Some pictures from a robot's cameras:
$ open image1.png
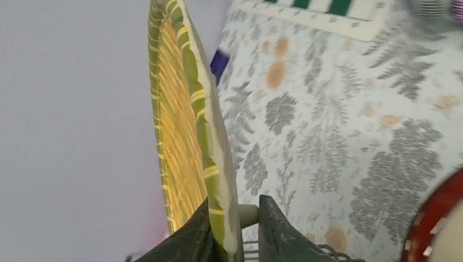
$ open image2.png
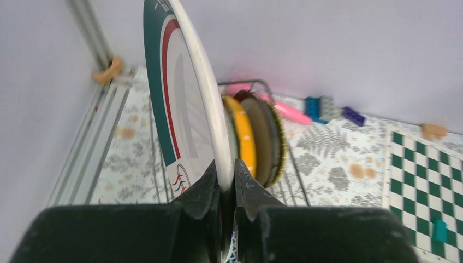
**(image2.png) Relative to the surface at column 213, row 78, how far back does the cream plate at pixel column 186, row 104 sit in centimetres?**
~9.8 centimeters

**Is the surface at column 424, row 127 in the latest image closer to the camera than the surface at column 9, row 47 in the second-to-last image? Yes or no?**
No

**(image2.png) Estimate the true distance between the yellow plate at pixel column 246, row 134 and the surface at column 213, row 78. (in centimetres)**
~26.6 centimeters

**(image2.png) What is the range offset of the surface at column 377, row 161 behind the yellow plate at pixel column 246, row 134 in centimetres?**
~25.9 centimeters

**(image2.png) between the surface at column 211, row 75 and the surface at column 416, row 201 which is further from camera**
The surface at column 416, row 201

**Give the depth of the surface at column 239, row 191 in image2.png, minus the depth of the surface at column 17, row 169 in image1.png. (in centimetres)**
-45.9 centimeters

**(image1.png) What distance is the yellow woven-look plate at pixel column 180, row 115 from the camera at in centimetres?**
~21.3 centimeters

